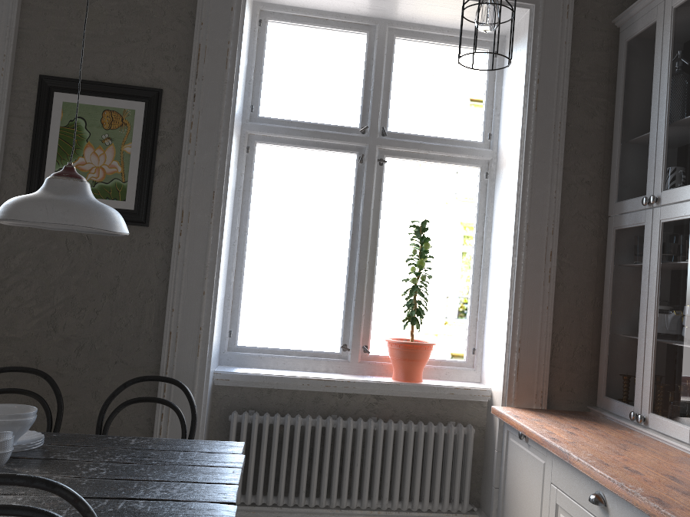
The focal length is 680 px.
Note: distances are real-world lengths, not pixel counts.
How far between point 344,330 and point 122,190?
4.16ft

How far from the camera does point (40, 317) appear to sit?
3.01 meters

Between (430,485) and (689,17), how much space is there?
2402mm

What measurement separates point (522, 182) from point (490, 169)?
41cm

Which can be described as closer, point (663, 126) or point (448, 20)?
point (663, 126)

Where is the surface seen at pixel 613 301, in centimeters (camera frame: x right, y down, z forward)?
(124, 20, 308)

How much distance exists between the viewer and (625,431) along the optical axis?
2716 mm

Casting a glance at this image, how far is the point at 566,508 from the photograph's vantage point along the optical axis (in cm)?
235

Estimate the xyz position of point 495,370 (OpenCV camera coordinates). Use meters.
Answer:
(0.74, 0.55, 3.30)

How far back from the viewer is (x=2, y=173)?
119 inches

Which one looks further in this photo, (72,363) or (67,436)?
(72,363)

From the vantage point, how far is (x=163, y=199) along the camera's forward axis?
307 centimetres

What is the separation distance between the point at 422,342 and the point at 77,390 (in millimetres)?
1603

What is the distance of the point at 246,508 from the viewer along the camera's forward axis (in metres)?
3.22

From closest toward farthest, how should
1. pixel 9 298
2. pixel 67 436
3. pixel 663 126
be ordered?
1. pixel 67 436
2. pixel 663 126
3. pixel 9 298

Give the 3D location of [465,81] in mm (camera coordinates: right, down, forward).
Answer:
(1305, -1916, 7272)

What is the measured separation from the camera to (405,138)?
3569 mm

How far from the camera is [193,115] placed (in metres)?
3.06

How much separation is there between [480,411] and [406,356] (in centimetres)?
48

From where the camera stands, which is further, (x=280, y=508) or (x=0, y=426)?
(x=280, y=508)

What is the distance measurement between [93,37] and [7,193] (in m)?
0.78

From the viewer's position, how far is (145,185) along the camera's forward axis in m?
3.04

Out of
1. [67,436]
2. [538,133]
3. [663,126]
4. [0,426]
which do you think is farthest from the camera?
[538,133]
